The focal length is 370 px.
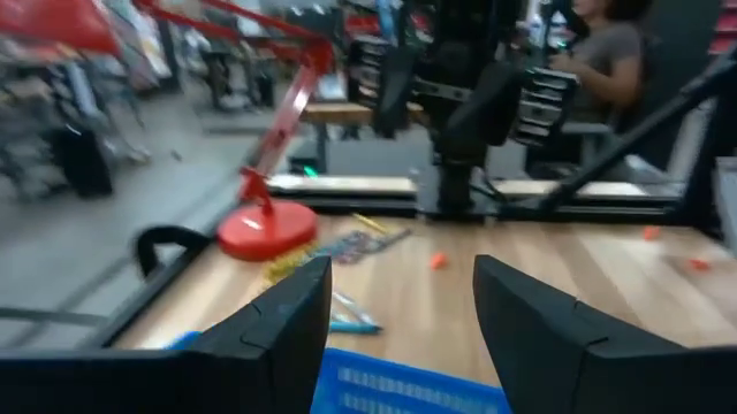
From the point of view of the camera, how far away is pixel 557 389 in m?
0.07

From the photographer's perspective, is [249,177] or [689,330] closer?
[689,330]

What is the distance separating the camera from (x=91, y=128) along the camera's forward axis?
2.83 meters

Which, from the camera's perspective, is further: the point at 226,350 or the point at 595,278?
the point at 595,278

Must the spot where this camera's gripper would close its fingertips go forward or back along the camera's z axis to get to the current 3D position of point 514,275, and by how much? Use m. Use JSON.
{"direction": "back", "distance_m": 0.019}

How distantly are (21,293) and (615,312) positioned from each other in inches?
98.53

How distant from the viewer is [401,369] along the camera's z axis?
27.5 cm

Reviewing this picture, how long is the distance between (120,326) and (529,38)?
0.48m

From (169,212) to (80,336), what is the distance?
4.135 ft

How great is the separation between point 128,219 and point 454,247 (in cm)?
277.0

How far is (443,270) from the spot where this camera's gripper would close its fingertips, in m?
0.39

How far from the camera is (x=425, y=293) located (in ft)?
1.46

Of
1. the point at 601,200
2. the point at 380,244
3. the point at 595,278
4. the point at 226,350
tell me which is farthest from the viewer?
the point at 601,200

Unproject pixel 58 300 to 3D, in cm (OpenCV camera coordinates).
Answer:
(-152.2, 44.2, 179.5)

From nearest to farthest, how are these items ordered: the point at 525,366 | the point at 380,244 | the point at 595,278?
the point at 525,366 → the point at 595,278 → the point at 380,244

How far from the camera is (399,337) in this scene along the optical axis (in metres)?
0.38

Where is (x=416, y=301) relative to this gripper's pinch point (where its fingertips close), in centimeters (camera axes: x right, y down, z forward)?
(4.2, 8.7, 32.2)

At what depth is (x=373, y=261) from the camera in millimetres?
508

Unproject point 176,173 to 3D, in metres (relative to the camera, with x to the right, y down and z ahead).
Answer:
(-1.801, -0.345, 3.444)

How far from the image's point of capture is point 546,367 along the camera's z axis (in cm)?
7.0

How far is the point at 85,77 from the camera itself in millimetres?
3361

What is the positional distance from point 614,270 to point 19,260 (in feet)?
9.47

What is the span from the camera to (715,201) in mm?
542

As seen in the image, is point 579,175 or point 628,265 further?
point 579,175

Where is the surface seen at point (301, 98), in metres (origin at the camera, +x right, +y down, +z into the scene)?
(-0.104, -0.167, 0.555)

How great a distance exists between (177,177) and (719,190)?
3.61 m

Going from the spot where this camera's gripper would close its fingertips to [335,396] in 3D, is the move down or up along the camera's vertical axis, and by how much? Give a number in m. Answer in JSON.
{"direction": "down", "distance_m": 0.130}
